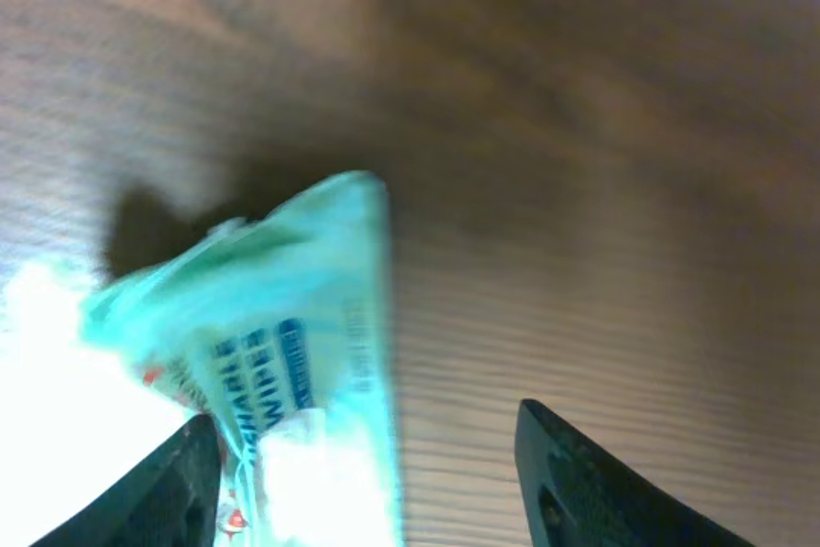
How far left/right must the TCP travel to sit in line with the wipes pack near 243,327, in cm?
2.2 cm to the left, more or less.
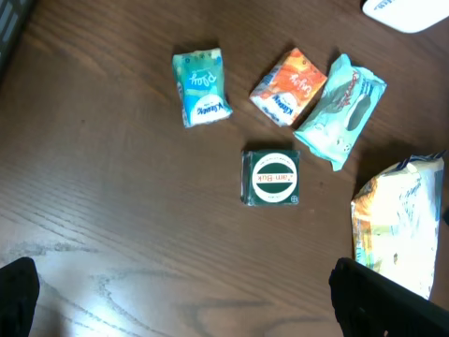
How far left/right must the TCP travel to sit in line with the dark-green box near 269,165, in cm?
9.8 cm to the right, more or less.
